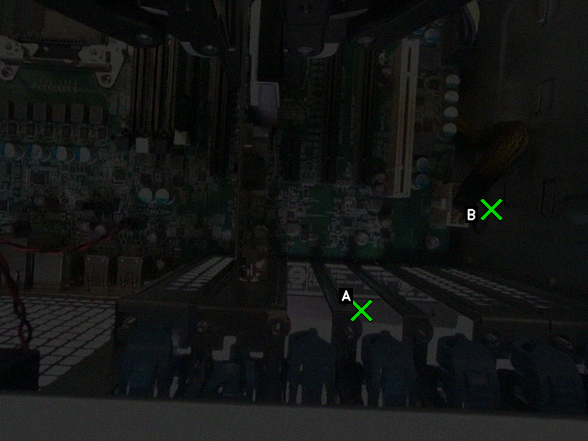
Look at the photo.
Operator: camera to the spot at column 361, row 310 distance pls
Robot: 4.7 in
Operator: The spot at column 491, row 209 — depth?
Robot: 7.3 in
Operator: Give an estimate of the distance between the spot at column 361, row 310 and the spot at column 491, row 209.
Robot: 4.3 in
